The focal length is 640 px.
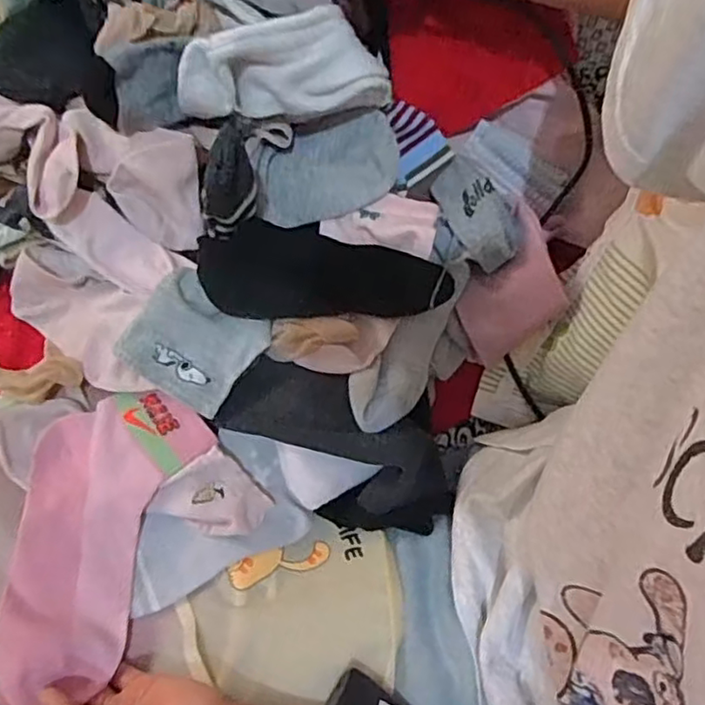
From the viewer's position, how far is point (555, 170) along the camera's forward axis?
55.7 centimetres

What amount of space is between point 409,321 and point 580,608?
9.91 inches

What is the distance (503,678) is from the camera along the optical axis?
14.20 inches

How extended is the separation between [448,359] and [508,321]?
6.0 centimetres

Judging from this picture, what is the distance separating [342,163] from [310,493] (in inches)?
10.25

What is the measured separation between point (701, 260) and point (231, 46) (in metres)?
0.33

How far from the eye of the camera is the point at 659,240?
1.547 feet

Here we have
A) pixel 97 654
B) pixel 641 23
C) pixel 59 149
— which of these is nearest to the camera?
pixel 641 23

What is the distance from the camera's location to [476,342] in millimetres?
530

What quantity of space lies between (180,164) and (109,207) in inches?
2.77

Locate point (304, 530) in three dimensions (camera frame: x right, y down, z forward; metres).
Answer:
(-0.036, 0.132, 0.452)

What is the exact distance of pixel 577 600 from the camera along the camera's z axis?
0.31 metres

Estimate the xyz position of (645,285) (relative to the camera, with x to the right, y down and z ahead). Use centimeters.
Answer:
(21.1, -4.5, 47.5)

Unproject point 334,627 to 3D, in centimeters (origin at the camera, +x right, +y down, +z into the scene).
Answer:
(-1.2, 18.7, 40.8)

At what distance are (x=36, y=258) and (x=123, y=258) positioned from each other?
7.9cm

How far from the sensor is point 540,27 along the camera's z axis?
49.6 centimetres

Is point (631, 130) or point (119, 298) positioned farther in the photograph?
point (119, 298)

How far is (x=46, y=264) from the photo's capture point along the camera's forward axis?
507 millimetres

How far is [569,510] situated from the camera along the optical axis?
12.31 inches

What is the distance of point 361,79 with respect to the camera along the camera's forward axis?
18.39 inches

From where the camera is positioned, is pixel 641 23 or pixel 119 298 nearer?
pixel 641 23

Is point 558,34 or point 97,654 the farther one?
point 558,34

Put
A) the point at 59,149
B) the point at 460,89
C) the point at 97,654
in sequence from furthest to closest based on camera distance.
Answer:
the point at 460,89, the point at 59,149, the point at 97,654
